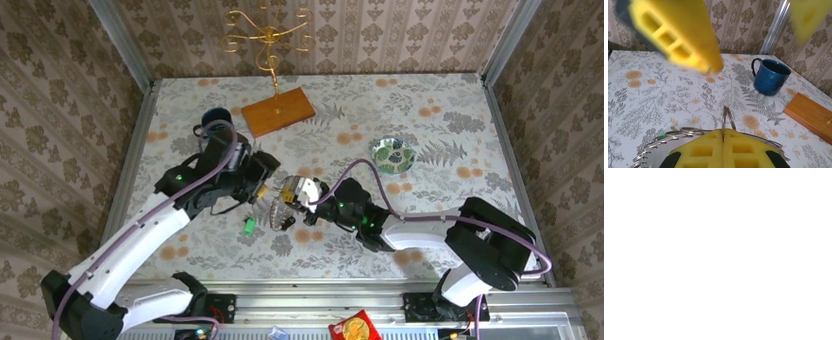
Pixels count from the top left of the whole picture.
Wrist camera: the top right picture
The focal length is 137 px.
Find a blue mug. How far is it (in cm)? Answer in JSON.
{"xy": [771, 75], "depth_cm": 37.7}
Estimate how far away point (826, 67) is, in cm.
52.5
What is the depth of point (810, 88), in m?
0.528
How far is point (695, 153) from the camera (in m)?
0.070
